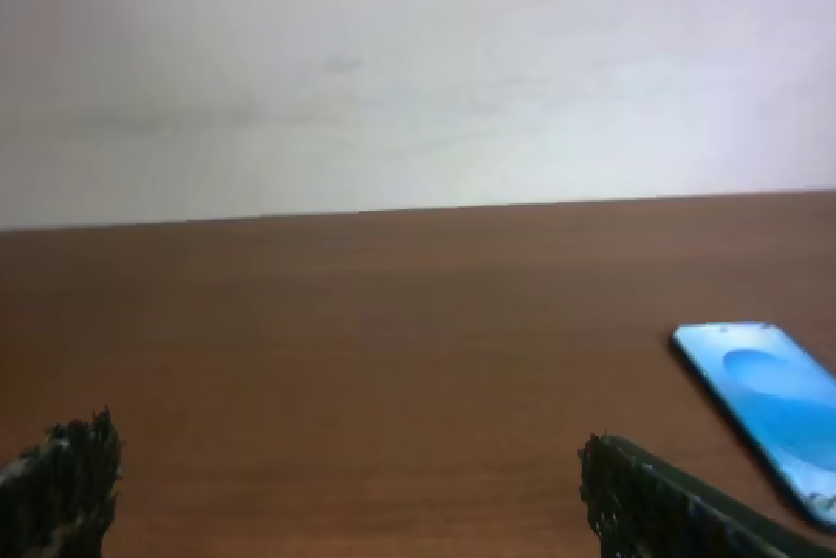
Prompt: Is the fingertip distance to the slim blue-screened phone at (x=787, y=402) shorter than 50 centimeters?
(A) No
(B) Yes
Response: (B)

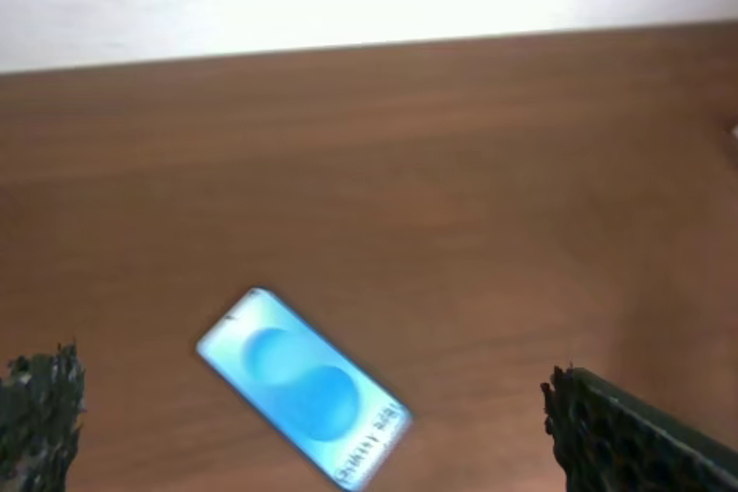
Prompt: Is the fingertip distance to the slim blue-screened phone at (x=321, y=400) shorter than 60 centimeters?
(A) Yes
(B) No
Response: (A)

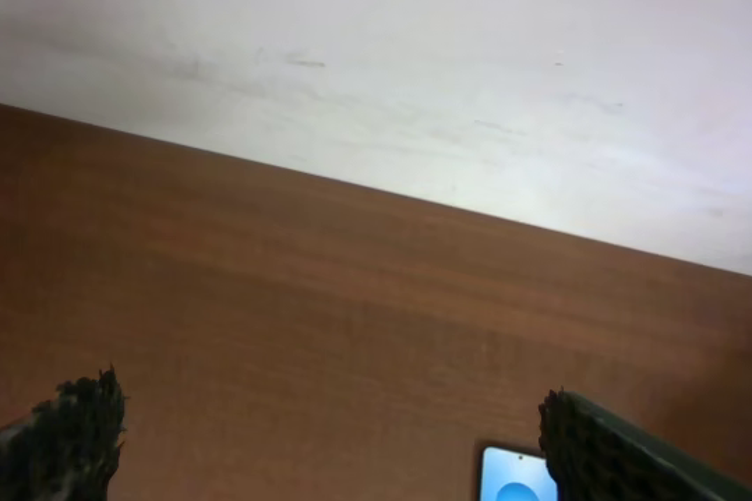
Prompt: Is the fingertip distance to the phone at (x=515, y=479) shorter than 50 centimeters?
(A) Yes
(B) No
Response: (A)

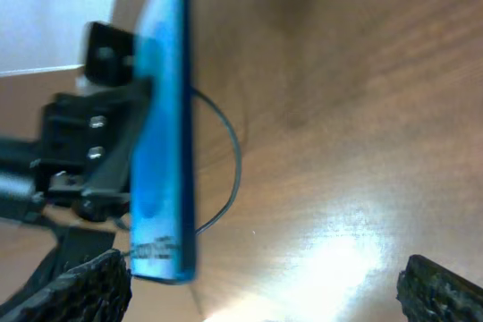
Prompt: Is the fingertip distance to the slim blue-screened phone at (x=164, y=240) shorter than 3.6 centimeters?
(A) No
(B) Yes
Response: (A)

